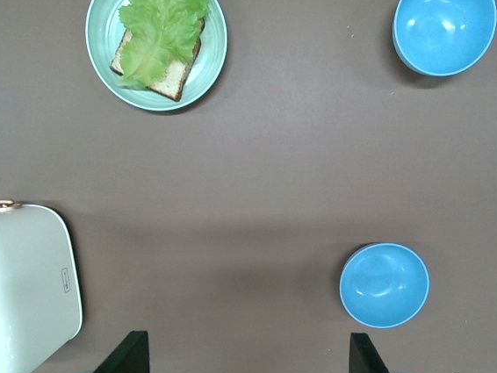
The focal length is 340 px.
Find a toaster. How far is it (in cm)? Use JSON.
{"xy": [34, 291], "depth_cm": 44.9}
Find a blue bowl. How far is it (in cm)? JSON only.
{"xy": [385, 278], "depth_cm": 55.1}
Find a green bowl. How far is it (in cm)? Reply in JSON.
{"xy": [104, 27], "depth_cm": 48.4}
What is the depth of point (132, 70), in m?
0.474
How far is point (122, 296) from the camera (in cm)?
56.7
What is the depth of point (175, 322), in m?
0.574
